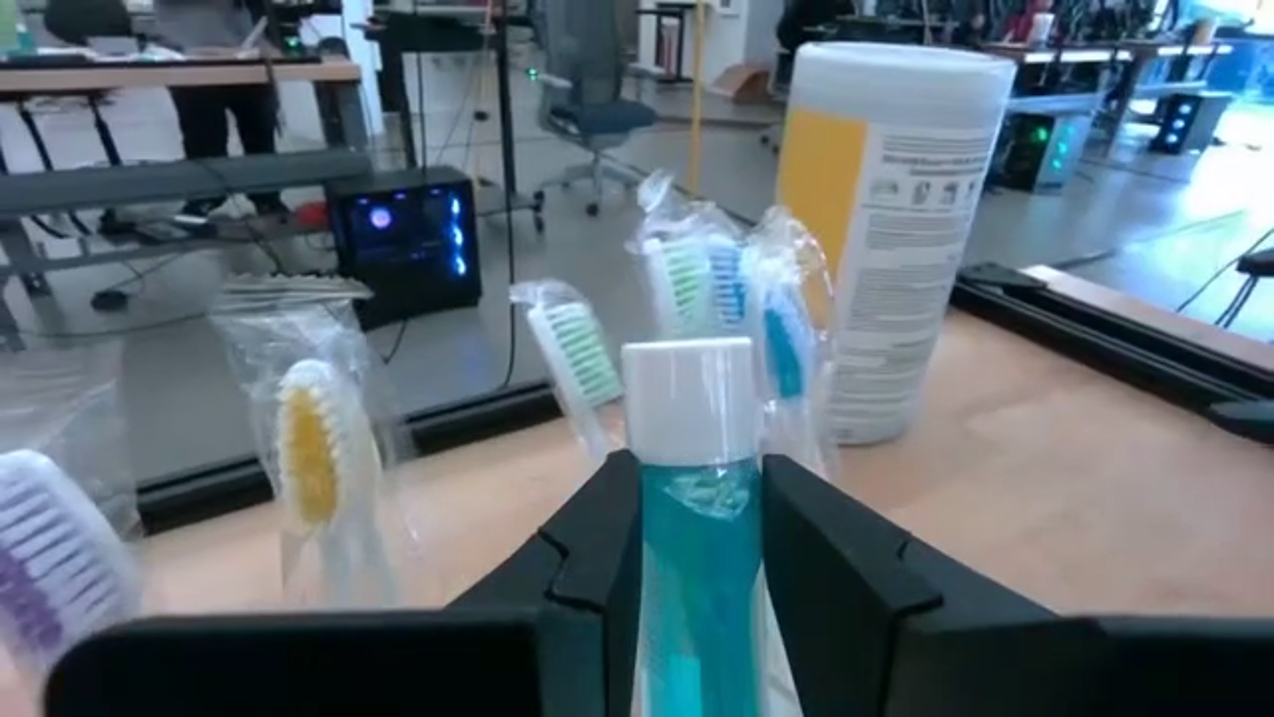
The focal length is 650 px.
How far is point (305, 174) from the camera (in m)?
2.176
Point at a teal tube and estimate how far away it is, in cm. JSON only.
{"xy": [701, 500], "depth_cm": 10.1}
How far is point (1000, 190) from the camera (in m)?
4.070
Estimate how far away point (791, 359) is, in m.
0.144
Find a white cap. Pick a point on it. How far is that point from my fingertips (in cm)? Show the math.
Where the fingertips would meet: pixel (701, 477), depth ≈ 11.0 cm
White cap: pixel (691, 407), depth ≈ 10.1 cm
Forward = object depth - fingertip depth = 10.1 - 11.0 = -0.9 cm
Right of the fingertips ≈ -0.2 cm
Down from the fingertips ≈ -1.2 cm
Distance = √(forward² + right² + down²) = √((-0.9)² + (-0.2)² + (-1.2)²) = 1.5 cm
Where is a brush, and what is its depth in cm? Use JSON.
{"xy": [329, 457], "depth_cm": 11.4}
